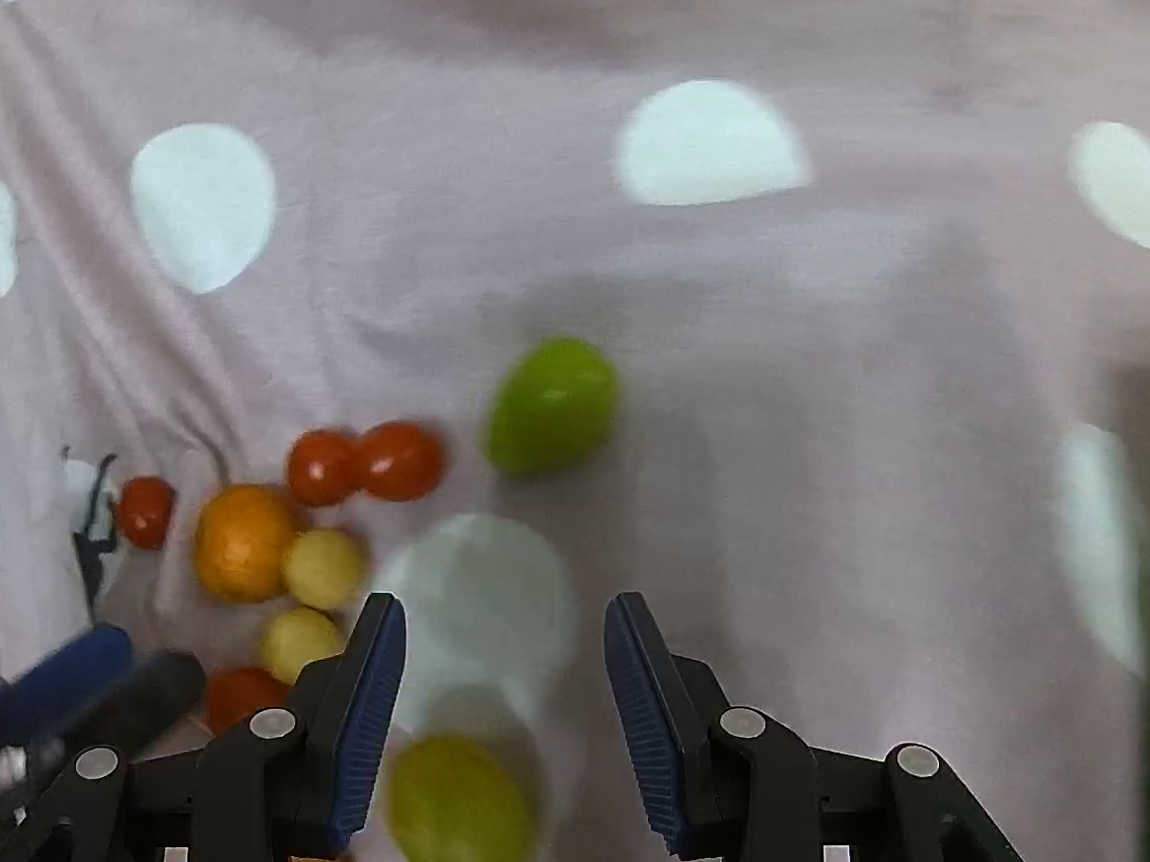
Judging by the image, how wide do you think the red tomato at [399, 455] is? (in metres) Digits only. 0.029
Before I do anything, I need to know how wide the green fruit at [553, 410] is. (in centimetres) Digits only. 3.3
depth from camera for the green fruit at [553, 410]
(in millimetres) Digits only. 164
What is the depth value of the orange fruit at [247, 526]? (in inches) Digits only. 7.3
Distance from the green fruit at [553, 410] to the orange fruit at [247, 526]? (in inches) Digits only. 4.2
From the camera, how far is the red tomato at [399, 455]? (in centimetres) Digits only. 19.3
